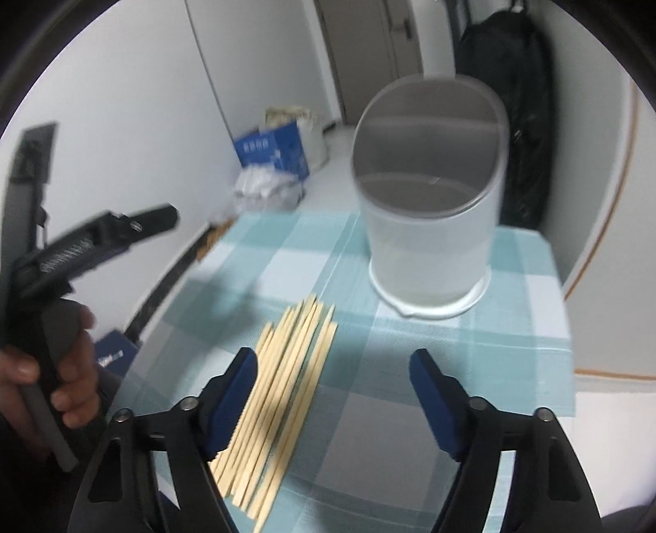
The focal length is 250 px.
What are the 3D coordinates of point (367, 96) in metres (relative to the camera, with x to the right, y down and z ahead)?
(0.298, -1.786, 1.903)

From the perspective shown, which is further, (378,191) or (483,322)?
(483,322)

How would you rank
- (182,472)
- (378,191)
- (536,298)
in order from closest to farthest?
(182,472) → (378,191) → (536,298)

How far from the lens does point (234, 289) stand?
10.94 inches

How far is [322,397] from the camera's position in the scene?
17.7 cm

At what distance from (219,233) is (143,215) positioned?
39.66 inches

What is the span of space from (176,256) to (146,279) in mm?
186

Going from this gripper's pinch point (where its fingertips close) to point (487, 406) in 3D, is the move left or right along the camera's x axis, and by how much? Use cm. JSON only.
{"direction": "right", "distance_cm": 4.8}

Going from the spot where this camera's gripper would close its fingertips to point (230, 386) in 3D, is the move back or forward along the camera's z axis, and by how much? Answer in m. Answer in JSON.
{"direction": "back", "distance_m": 0.050}

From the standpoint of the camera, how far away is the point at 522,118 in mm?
214

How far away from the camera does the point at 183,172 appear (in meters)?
0.94

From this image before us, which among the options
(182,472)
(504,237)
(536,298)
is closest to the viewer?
(182,472)

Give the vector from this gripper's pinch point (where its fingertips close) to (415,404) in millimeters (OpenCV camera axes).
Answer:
(55, 49, 30)

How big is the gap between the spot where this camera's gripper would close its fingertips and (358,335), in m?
0.08

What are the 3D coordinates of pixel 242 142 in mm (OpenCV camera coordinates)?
(-506, -764, 1146)

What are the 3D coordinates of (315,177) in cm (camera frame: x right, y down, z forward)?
(-12.5, -64.3, 143.3)

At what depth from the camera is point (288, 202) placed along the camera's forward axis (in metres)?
1.14

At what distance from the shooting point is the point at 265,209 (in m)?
1.05

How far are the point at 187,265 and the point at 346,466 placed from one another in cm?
119.4

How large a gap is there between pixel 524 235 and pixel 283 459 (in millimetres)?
343

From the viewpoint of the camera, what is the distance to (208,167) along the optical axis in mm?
1064

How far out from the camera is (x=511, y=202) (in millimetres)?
308

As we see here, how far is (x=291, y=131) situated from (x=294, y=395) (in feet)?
4.47

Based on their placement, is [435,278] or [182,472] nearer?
[182,472]

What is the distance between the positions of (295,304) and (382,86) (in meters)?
2.43

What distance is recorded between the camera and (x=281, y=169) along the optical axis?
121.2 centimetres

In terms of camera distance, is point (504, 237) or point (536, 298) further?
point (504, 237)
